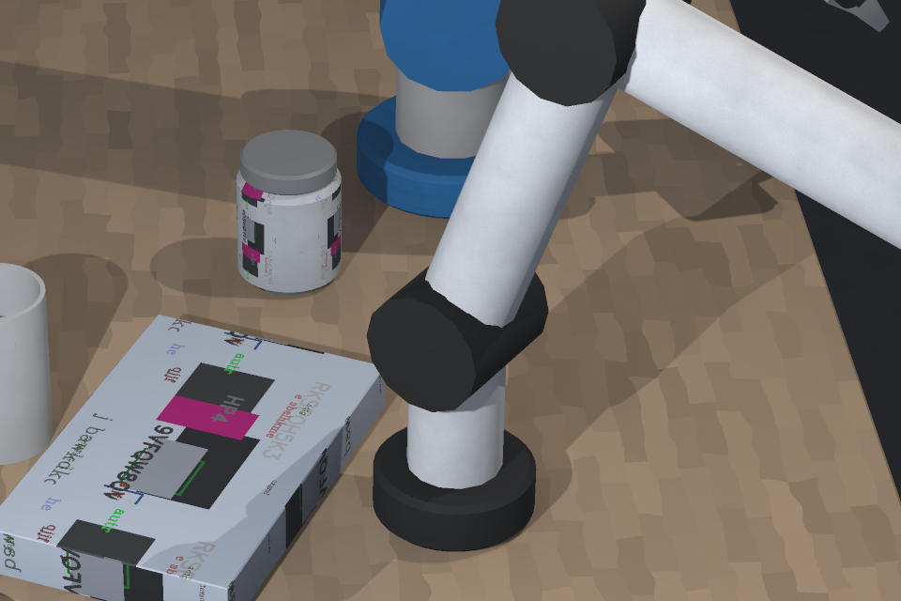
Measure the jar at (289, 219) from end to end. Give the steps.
Physical size ≈ 11.1 cm
Opposite edges: (289, 130), (289, 294)
Size in pixels = 294 - 130 = 164 px
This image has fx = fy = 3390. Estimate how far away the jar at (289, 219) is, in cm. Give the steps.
Depth = focal length · physical size / size in pixels = 3390 · 11.1 / 164 = 229.4 cm
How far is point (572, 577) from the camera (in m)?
2.04
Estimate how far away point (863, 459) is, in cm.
214.8
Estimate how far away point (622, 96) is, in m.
2.53
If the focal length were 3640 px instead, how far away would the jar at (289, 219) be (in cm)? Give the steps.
Depth = focal length · physical size / size in pixels = 3640 · 11.1 / 164 = 246.4 cm
